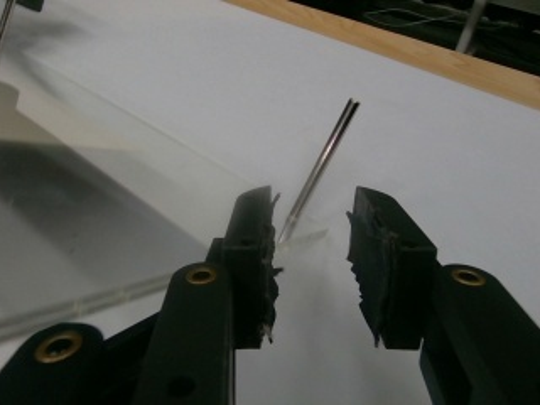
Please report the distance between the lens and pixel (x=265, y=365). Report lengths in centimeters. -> 15.1 cm
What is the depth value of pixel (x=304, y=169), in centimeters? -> 22.8 cm
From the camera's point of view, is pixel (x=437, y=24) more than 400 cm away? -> no
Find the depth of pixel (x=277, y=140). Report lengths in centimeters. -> 24.5 cm
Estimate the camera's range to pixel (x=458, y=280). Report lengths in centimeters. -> 6.8 cm
